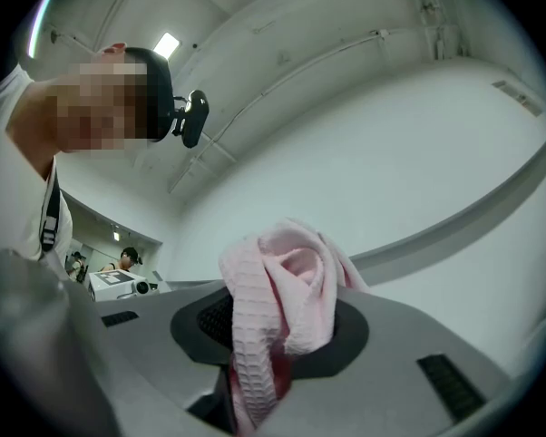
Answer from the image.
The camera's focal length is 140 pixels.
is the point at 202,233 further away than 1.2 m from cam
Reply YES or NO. YES
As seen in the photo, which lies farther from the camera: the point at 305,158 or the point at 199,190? The point at 199,190
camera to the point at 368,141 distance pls Roughly 0.706 m
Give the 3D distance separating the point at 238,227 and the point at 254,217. Roughly 0.180 m
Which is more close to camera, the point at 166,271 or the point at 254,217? The point at 254,217
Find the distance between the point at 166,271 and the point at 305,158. Roughly 2.604 m
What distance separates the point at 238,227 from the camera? Roughly 1.148 m
